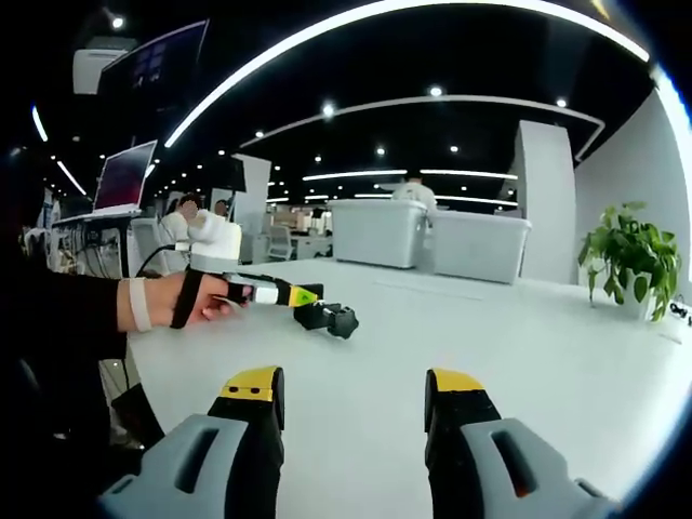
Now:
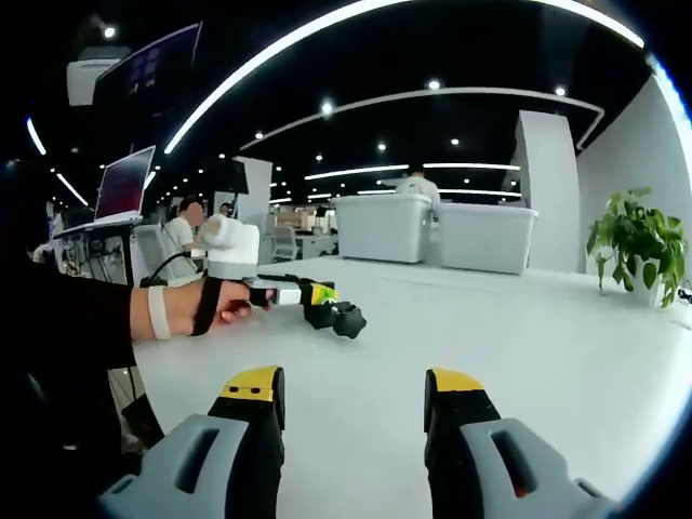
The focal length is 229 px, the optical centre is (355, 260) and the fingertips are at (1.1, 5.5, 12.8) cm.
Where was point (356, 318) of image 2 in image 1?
[348, 319]
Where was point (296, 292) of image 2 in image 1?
[273, 291]
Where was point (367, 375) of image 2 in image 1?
[358, 374]
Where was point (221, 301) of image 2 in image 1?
[200, 294]
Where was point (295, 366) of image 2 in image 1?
[290, 364]
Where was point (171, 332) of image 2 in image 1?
[152, 323]
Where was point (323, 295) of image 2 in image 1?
[301, 297]
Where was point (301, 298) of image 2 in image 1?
[278, 298]
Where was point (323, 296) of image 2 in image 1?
[302, 298]
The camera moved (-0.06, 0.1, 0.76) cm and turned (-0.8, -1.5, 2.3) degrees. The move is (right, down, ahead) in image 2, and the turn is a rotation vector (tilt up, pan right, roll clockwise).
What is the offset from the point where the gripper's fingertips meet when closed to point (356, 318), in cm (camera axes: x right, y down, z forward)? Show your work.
Same point in image 1: (348, 319)
Lens distortion: small
Corrected for the turn = (348, 319) rotated by (0.8, 1.5, -2.3) degrees = (356, 316)
Disparity in y = 316 − 318 = -2 px, too small to triangulate
Estimated depth ≈ 25.1 cm
Right of the camera = (x − centre x) × depth / focal length = (356 − 355) × 25.1 / 229 = 0.1 cm
Down from the camera = (y − centre y) × depth / focal length = (318 − 260) × 25.1 / 229 = 6.4 cm
Offset = (right, down, depth) − fingertips = (0.1, 6.4, 25.1) − (1.1, 5.5, 12.8) = (-1.0, 0.9, 12.3) cm
Between the fingers? no
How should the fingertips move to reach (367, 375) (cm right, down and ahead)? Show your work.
Same point in image 1: (358, 374)
Lens distortion: small
Corrected for the turn = (358, 374) rotated by (0.8, 1.5, -2.3) degrees = (368, 370)
Disparity in y = 370 − 375 = -5 px, too small to triangulate
Estimated depth ≈ 18.8 cm
Right of the camera ≈ 1.0 cm
Down from the camera ≈ 10.4 cm
Offset = (right, down, depth) − fingertips = (1.0, 10.4, 18.8) − (1.1, 5.5, 12.8) = (-0.1, 4.9, 6.0) cm
Between the fingers? no
